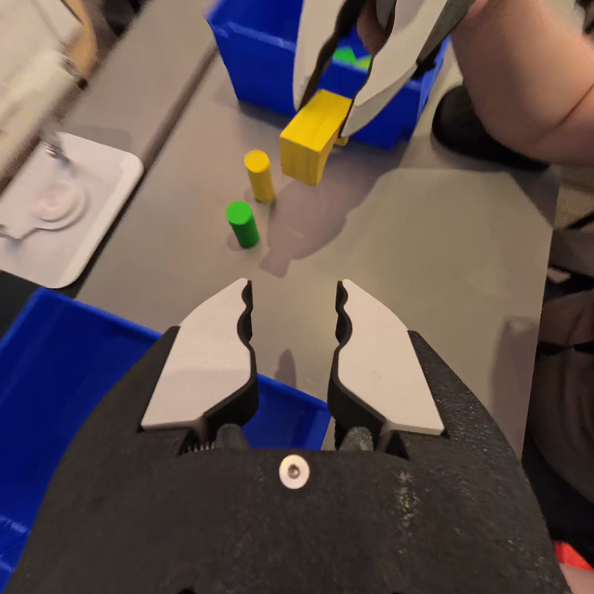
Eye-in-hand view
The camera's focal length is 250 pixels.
Input: is the camera less than 220 millimetres away from point column 499, row 105
Output: no
Input: is the camera less than 600 millimetres away from point column 344, row 199
Output: yes
Input: is the camera less than 740 millimetres away from the grey table at pixel column 418, row 257
Output: yes
Input: is the camera less than 100 millimetres away from the yellow arch block at pixel column 309, row 139
Output: no
Input: is the camera less than 100 millimetres away from point column 415, row 290
Output: no
Input: is the camera less than 200 millimetres away from point column 118, row 389
Output: yes
Input: What's the length of the vector from the grey table at pixel column 418, row 257 to point column 11, row 513?
Output: 513 millimetres
Input: Guess how far point column 11, row 513 is from the lens.
Output: 231 millimetres
